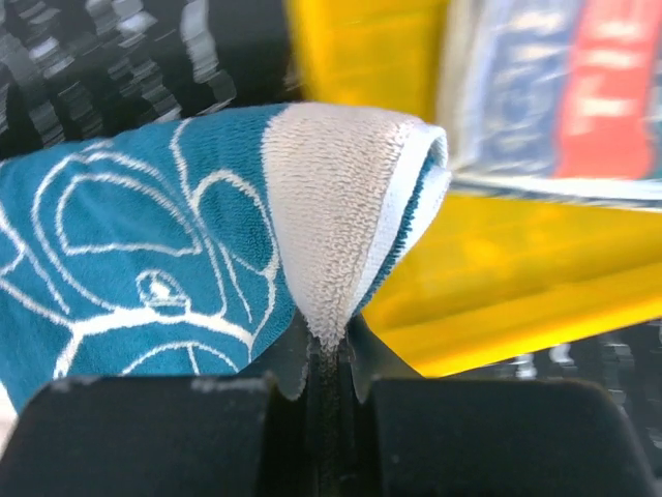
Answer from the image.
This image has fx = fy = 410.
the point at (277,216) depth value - 4.9 in
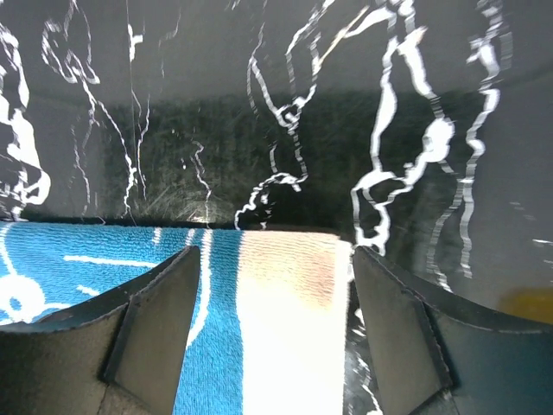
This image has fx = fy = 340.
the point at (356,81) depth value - 6.4 in
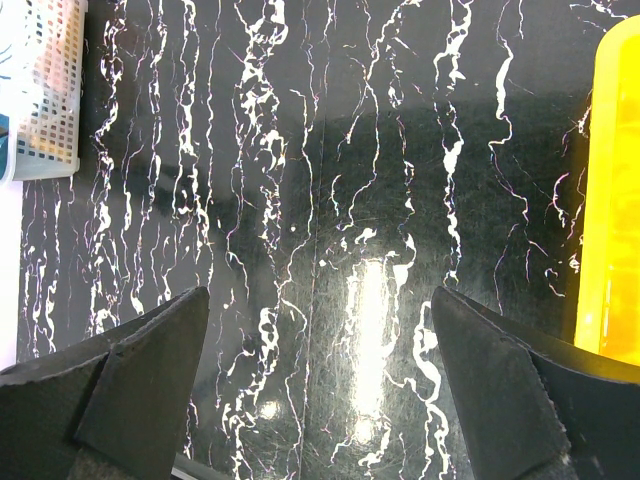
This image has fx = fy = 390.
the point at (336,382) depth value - 15.1 in
